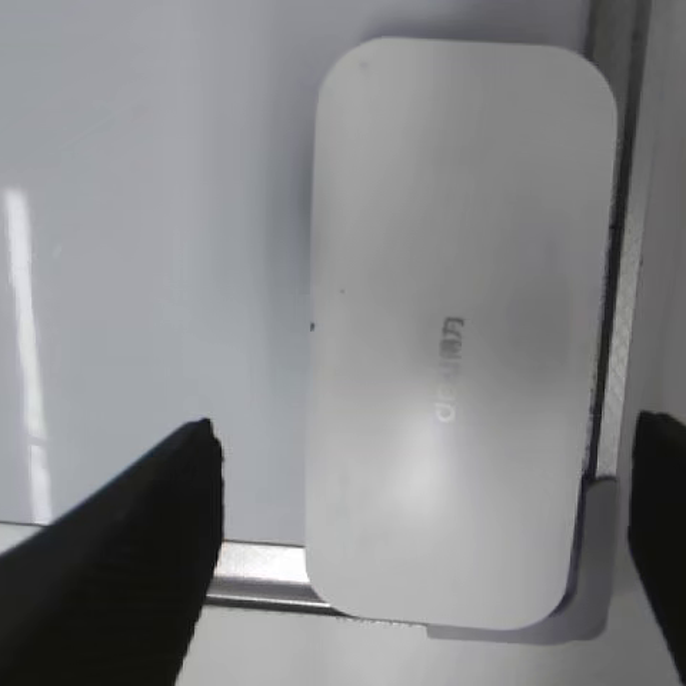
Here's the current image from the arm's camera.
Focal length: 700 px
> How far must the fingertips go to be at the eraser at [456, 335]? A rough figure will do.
Approximately 4 cm
